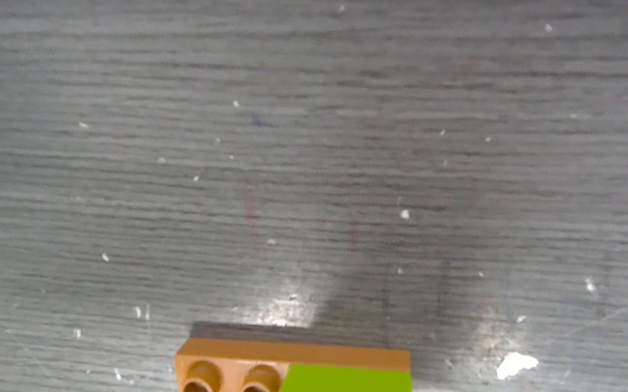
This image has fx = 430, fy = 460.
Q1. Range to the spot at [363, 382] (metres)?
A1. about 0.102 m

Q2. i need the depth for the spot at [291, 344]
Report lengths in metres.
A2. about 0.117 m

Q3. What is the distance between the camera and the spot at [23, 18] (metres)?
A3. about 0.117 m

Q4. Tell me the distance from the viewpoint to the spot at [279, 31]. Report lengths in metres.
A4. about 0.104 m

